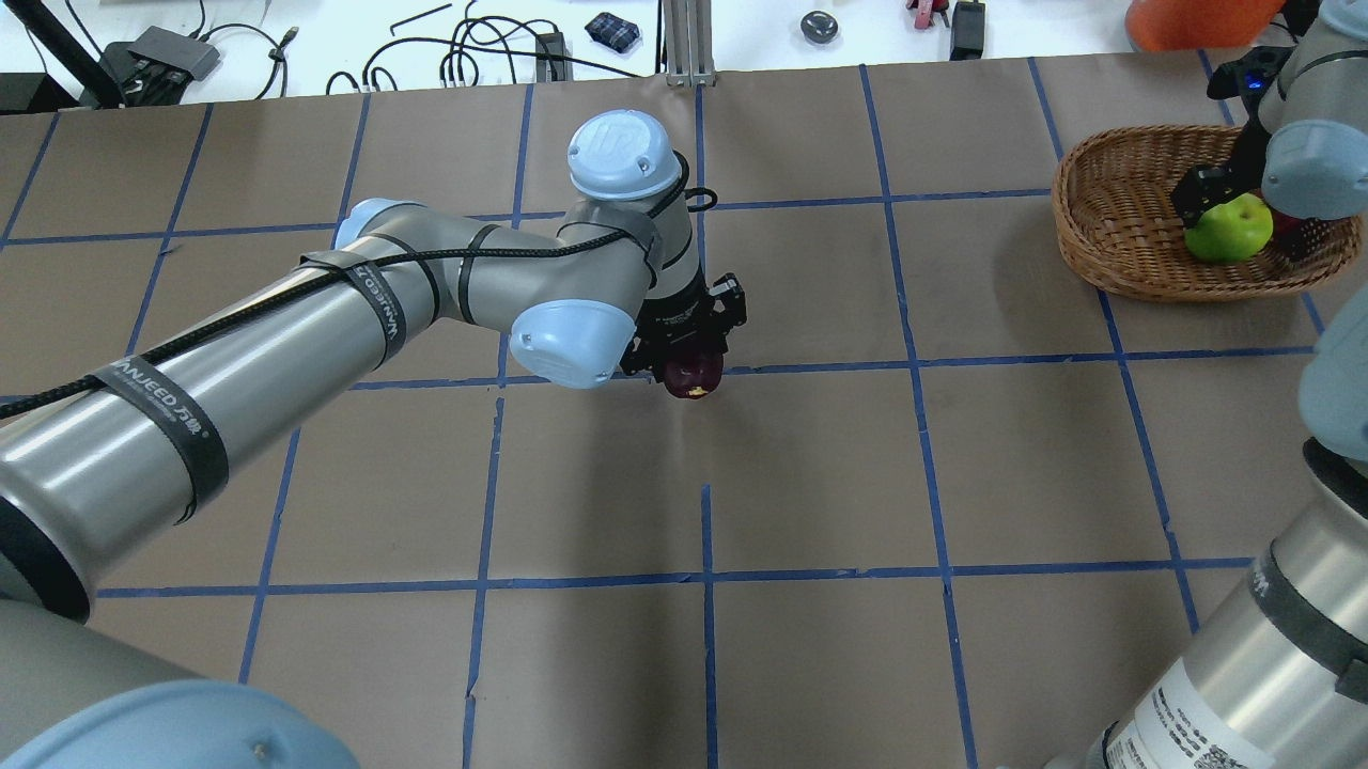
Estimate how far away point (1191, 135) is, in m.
0.910
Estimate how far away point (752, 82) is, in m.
1.064
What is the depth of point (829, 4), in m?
1.226
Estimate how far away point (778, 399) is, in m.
0.863
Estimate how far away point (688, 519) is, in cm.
81.0
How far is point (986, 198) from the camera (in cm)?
96.0
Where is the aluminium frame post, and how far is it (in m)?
(686, 24), 0.972 m
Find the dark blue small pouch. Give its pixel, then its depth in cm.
(613, 32), 120.8 cm
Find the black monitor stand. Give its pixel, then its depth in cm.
(53, 35), 113.7 cm
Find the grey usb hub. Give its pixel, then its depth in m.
(193, 59), 1.229 m
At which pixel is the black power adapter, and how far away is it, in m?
(966, 37), 1.152 m
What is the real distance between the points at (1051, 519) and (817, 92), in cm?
64.3
